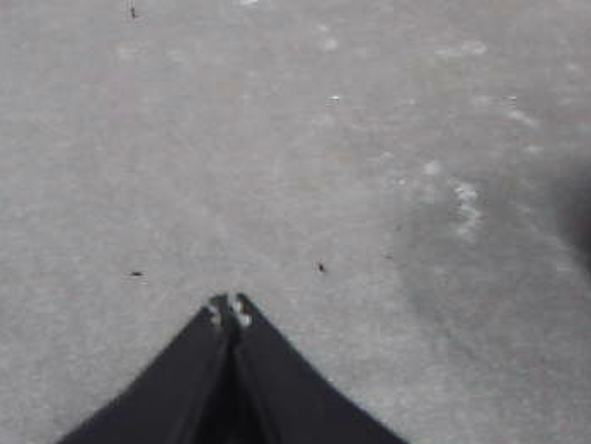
**Question:** How far away from the viewer does pixel (586,412) sit in cm?
**Answer:** 26.6 cm.

**Question:** Estimate the distance that separates pixel (586,412) and pixel (435,187). In cm, please.
**Answer:** 12.3 cm.

**Question:** How far does the camera sit from pixel (491,67) in cm?
**Answer:** 45.1 cm.

